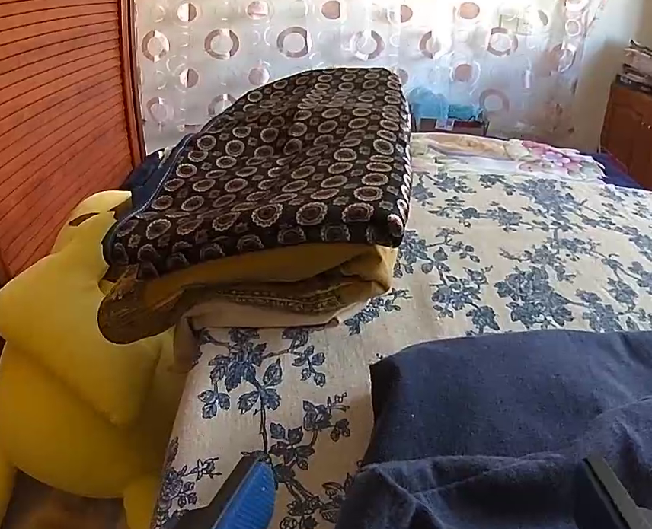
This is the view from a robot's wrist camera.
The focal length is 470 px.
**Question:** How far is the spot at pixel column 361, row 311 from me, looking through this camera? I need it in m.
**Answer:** 0.279

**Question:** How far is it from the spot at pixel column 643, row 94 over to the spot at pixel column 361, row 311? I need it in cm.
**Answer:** 222.1

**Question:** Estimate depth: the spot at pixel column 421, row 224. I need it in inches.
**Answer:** 14.8

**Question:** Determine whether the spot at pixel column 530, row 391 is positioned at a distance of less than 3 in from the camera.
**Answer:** no

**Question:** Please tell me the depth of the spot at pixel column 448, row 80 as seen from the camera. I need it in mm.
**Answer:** 2039

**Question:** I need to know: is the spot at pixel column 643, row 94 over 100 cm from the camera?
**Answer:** yes

